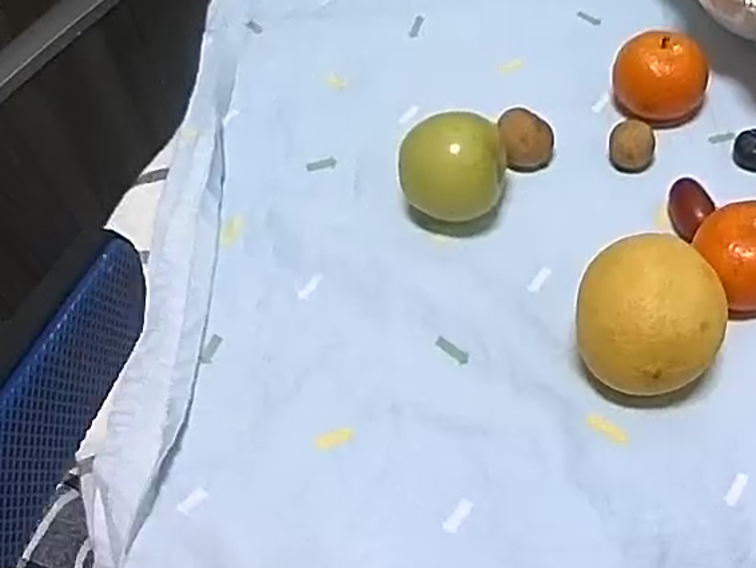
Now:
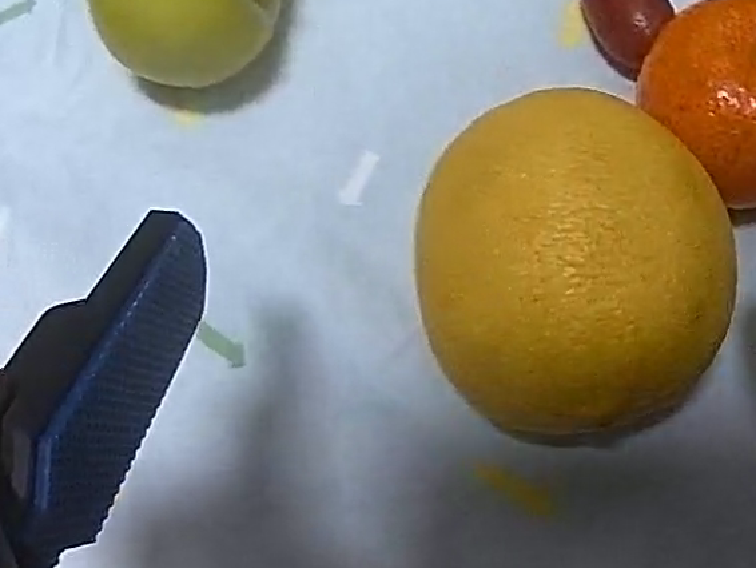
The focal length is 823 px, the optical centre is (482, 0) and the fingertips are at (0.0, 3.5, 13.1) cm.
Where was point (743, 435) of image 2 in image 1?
[726, 416]
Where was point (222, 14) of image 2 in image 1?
[480, 184]
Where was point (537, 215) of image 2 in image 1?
[640, 276]
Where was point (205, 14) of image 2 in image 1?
[471, 183]
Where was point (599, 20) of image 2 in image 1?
[676, 213]
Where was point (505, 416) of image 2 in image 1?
[612, 372]
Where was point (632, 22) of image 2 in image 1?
[694, 213]
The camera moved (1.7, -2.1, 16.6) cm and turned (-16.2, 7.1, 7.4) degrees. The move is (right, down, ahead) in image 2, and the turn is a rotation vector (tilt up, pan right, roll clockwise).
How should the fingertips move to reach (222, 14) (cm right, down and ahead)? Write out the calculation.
Same point in image 1: (480, 184)
Lens distortion: small
With the camera's turn undone = (480, 184) rotated by (16.2, -7.1, -7.4) degrees = (387, -46)
Shift in x = 387 - 222 = 165 px
Pixels from centre = 387 - 482 = -95 px
Depth = (focal length · move right - pixels from centre · move ahead) / shift = (823 · 1.7 - (-95) · 16.6) / 165 = (1399.1 - (-1577)) / 165 = 2976.1 / 165 = 18.0 cm
Right of the camera ≈ -5.9 cm
Down from the camera ≈ 0.3 cm
Offset = (right, down, depth) - fingertips = (-5.9, 0.3, 18.0) - (0.0, 3.5, 13.1) = (-5.9, -3.2, 4.9) cm
Would closing now pinch that exact spot? no
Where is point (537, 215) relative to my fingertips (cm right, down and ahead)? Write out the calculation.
Same point in image 1: (640, 276)
Lens distortion: too large to triangulate
Estimated depth ≈ 11.6 cm
Right of the camera = (x - centre x) · depth / focal length = (537 - 482) · 11.6 / 823 = 0.8 cm
Down from the camera = (y - centre y) · depth / focal length = (215 - 0) · 11.6 / 823 = 3.0 cm
Offset = (right, down, depth) - fingertips = (0.8, 3.0, 11.6) - (0.0, 3.5, 13.1) = (0.8, -0.5, -1.5) cm
Would closing now pinch that exact spot? yes
